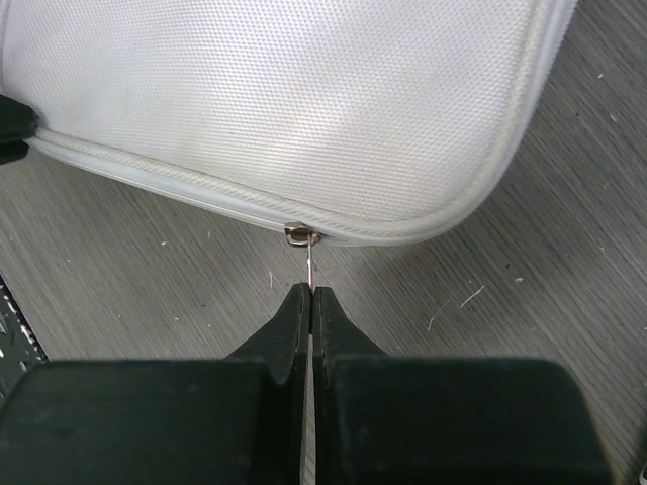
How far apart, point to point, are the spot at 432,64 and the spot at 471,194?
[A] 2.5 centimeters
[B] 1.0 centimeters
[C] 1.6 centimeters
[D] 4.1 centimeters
[D] 4.1 centimeters
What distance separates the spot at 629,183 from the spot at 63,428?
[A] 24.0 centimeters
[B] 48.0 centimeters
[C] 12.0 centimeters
[A] 24.0 centimeters
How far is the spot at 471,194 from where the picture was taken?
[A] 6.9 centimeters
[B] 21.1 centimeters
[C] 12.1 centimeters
[C] 12.1 centimeters
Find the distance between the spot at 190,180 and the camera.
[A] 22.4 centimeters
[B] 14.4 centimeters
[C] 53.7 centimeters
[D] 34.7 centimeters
[B] 14.4 centimeters
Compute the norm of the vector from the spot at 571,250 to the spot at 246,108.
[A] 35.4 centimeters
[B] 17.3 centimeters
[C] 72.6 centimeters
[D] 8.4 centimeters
[B] 17.3 centimeters
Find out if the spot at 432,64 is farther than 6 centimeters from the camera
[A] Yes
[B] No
[A] Yes
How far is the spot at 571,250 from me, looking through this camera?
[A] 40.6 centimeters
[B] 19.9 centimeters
[B] 19.9 centimeters
